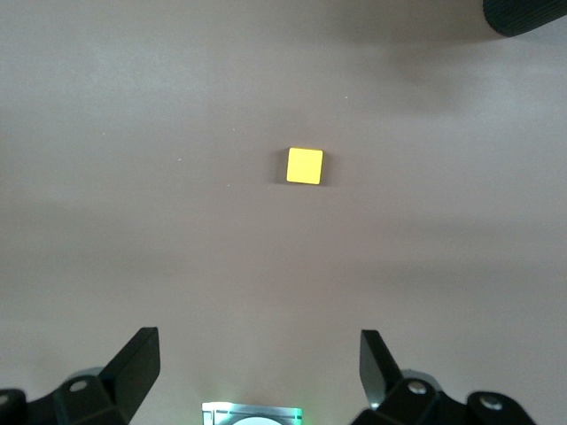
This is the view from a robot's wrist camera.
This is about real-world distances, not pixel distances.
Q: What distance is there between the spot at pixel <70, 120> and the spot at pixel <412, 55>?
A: 21.7 inches.
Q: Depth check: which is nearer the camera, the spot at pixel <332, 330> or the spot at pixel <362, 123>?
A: The spot at pixel <362, 123>.
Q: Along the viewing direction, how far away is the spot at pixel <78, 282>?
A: 24.6 inches.
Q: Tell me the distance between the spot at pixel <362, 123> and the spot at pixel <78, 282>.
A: 22.7 inches.
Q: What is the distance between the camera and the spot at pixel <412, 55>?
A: 20.1 inches.
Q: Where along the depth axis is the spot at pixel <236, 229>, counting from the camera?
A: 23.1 inches.
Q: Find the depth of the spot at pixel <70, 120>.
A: 21.9 inches.
